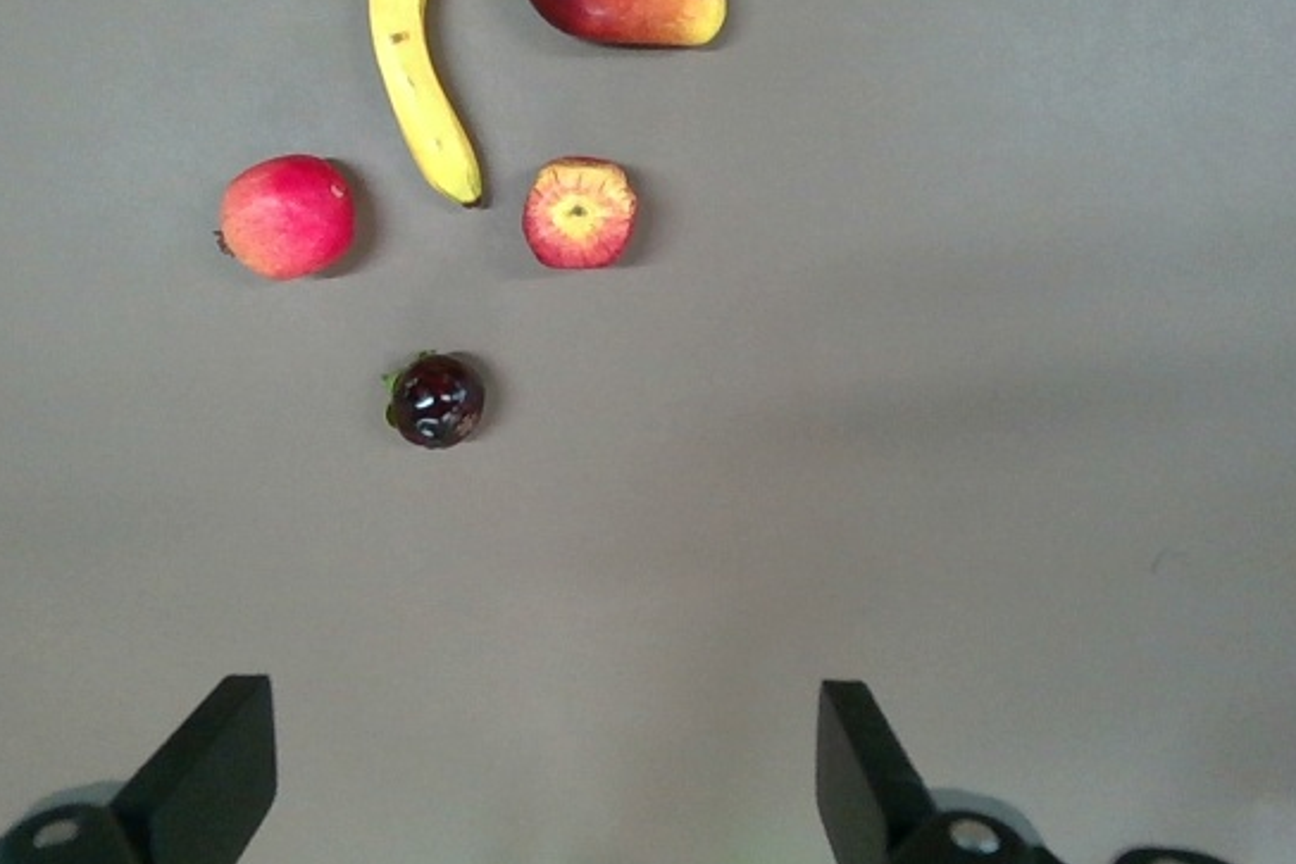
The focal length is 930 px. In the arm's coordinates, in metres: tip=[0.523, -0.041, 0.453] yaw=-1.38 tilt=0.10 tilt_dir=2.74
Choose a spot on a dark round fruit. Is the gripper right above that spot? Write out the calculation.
Dark round fruit: at (439, 391)
Spot straight below the gripper: (624, 357)
Gap right in the picture ~ -0.115 m
Gap up in the picture ~ -0.014 m
Picture right, in the arm's axes = (cos(yaw), sin(yaw)) = (cos(-1.38), sin(-1.38)) = (0.190, -0.982)
Picture up, in the arm's axes = (-sin(yaw), cos(yaw)) = (0.982, 0.190)
Move = gap right * picture right + gap up * picture up = -0.115 * (0.190, -0.982) + (-0.014) * (0.982, 0.190) = (-0.036, 0.110) m
Target = tip + move = (0.523, -0.041) + (-0.036, 0.110) = (0.487, 0.069) m
Distance to move = sqrt((-0.036)**2 + 0.110**2) = 0.116 m
Lined up (within 0.02 m)? 0.116 >= 0.02, so no
